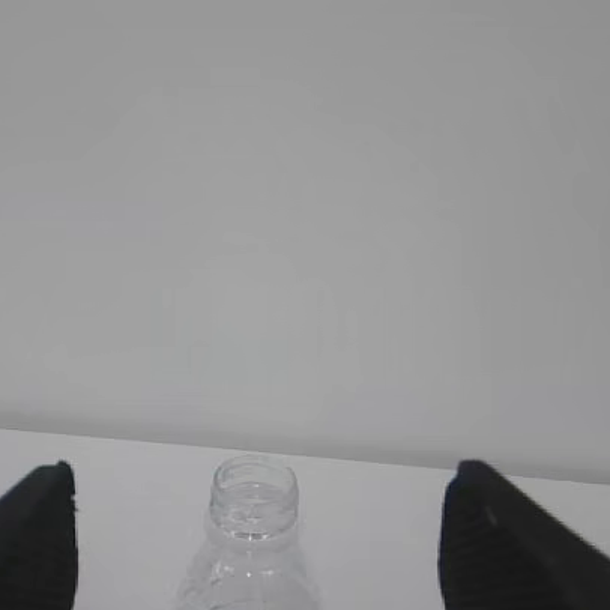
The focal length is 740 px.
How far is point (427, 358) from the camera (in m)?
0.52
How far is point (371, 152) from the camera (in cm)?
46.1
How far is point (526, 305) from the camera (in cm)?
49.7
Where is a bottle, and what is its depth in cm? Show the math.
Pixel: (248, 601)
Opposite edges: (181, 588), (316, 588)
Apparent size = 316 - 181 = 135 px
Actual size: about 4.8 cm
Distance = focal length * actual size / apparent size = 740 * 4.8 / 135 = 26.3 cm
